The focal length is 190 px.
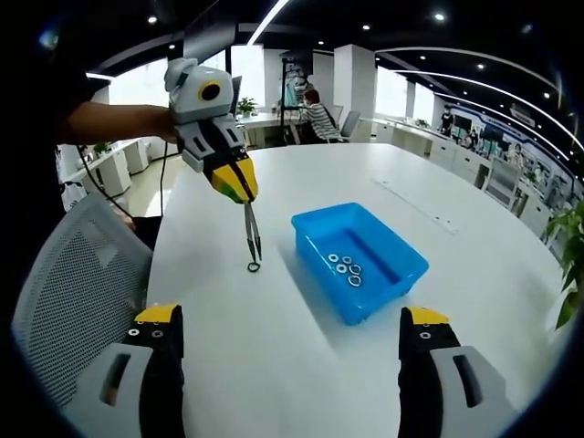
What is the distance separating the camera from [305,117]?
2.140m

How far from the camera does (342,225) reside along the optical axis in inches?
12.68

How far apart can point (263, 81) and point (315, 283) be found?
14.583ft

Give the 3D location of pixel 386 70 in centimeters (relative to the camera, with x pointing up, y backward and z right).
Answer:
(408.6, -349.9, 250.7)

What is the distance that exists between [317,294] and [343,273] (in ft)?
0.162

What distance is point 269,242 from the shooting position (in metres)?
0.311

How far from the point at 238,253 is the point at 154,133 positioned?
235 millimetres

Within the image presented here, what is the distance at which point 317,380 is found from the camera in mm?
140

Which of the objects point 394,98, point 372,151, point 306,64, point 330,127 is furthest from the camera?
point 394,98

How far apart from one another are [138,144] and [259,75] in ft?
9.502

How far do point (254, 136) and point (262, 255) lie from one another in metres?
2.847

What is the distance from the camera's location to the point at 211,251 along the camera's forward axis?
0.289 metres

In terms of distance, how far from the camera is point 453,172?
1701 mm

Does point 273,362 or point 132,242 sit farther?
point 132,242

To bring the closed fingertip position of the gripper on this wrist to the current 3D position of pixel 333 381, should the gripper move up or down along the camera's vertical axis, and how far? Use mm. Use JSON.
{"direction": "down", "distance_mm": 93}

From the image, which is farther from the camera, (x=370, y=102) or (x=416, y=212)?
(x=370, y=102)

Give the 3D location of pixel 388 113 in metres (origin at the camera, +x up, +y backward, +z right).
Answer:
(2.978, -4.170, 2.592)

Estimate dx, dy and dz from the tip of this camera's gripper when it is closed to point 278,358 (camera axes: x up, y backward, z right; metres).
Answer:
(-0.076, -0.036, -0.018)

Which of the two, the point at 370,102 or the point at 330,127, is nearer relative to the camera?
the point at 330,127

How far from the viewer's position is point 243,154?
210mm

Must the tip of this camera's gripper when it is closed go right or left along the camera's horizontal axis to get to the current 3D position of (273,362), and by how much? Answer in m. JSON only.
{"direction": "left", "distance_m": 0.024}

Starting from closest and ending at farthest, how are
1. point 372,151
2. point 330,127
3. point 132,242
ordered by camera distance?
point 132,242 → point 372,151 → point 330,127

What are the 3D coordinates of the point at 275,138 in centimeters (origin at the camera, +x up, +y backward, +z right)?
(128.6, -272.2, -27.0)

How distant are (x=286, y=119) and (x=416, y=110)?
4941 mm

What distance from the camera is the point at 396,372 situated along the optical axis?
0.135 metres

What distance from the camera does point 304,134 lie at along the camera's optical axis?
7.834 feet

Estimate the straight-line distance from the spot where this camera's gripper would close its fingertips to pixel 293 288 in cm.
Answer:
11.4
